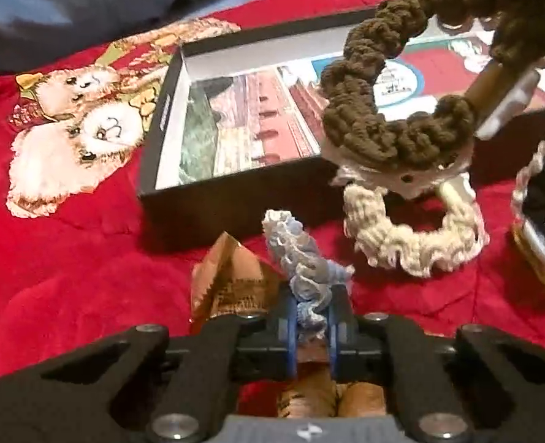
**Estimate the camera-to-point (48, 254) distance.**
Around 252 millimetres.

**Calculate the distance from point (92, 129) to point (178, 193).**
Around 198 millimetres.

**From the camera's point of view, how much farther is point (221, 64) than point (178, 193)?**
Around 167 millimetres.

